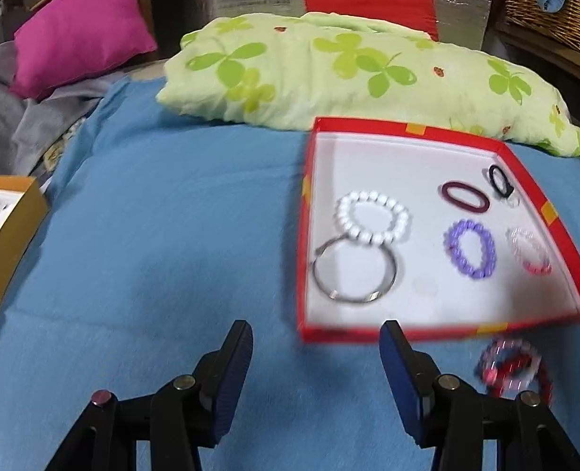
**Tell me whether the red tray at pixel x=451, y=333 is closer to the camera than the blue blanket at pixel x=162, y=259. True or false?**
true

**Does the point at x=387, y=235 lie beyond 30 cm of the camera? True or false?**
false

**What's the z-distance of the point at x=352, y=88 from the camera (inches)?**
14.0

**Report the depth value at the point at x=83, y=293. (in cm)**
21.4

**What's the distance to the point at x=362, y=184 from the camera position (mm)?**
279

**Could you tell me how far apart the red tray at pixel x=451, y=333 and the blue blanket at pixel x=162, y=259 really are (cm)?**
23.0

